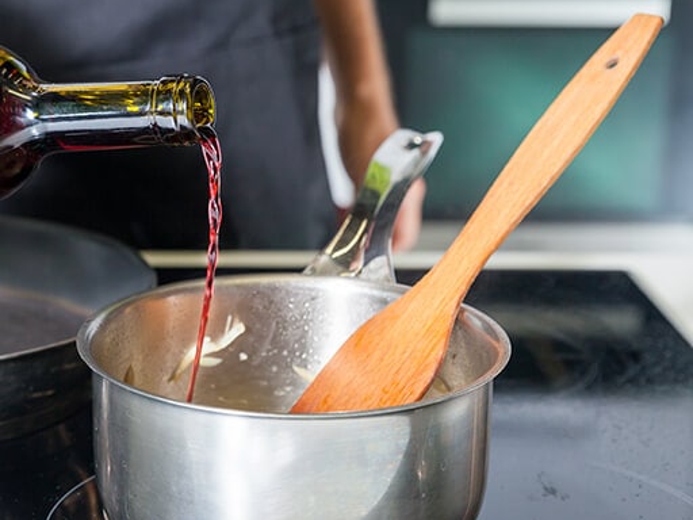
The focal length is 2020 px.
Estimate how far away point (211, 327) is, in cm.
93.9
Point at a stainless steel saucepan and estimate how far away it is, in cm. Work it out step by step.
Position in the image: (272, 461)
Endpoints: (94, 412), (483, 465)
Size in the image = sqrt((483 - 94)^2 + (465 - 412)^2) = 393 px
Physical size ≈ 15.4 cm
Distance = focal length * physical size / size in the image = 2020 * 15.4 / 393 = 79.2 cm
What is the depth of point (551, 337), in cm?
107.4
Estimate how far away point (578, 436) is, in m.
0.946
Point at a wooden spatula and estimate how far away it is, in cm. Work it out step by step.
Position in the image: (443, 290)
Endpoints: (343, 409), (654, 16)
Size in the image = sqrt((654 - 343)^2 + (409 - 16)^2) = 501 px
Physical size ≈ 21.8 cm
Distance = focal length * physical size / size in the image = 2020 * 21.8 / 501 = 87.9 cm
